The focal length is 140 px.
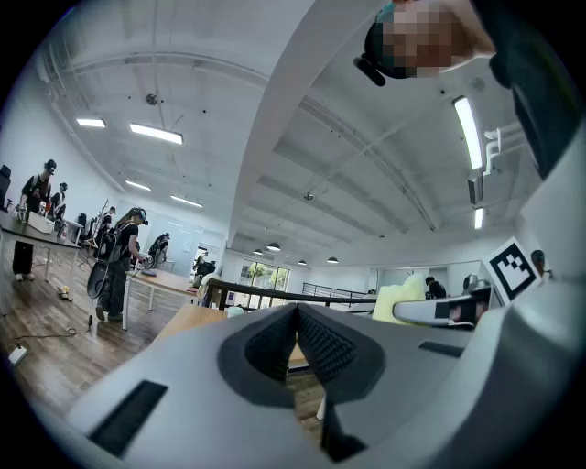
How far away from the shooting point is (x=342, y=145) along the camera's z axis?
2162mm

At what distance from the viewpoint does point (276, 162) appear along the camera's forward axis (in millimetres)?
3002

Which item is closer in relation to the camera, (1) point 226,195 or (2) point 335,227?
(1) point 226,195

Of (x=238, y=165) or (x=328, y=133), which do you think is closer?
(x=328, y=133)

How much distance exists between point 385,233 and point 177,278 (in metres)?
6.89

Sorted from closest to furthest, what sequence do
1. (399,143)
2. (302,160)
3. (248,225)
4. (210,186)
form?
(399,143) → (302,160) → (210,186) → (248,225)

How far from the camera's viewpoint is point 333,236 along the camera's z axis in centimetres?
616.9

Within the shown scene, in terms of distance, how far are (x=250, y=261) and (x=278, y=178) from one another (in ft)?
14.43

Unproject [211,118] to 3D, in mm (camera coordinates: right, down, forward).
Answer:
(-1548, -2275, 1933)

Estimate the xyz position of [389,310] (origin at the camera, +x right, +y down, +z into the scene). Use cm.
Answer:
(13.5, 10.2, 15.8)

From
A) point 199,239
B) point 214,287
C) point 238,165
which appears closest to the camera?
point 214,287

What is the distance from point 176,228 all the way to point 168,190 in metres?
1.61

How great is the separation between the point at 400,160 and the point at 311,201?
2.70 meters

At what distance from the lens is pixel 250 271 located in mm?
6400

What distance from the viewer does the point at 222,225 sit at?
5.36 m

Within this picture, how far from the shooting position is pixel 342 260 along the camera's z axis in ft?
21.30

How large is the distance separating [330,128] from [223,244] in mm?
5540

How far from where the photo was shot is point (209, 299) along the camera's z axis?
117.1cm

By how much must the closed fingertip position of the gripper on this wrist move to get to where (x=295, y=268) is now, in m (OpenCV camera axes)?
(0.111, 1.584, 6.950)

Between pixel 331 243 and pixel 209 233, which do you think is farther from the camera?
pixel 331 243

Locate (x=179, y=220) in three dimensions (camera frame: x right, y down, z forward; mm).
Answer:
(-4475, -678, 4571)

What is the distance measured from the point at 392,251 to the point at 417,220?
175.8 cm

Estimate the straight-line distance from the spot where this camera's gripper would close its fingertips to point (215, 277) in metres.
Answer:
1.43

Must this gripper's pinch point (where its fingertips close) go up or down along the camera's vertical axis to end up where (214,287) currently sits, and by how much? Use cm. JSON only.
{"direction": "down", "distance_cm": 43.3}

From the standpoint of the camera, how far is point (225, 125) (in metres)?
2.11

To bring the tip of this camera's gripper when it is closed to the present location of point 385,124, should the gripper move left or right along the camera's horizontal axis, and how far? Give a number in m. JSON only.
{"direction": "right", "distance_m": 1.327}

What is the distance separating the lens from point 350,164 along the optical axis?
2.57 m
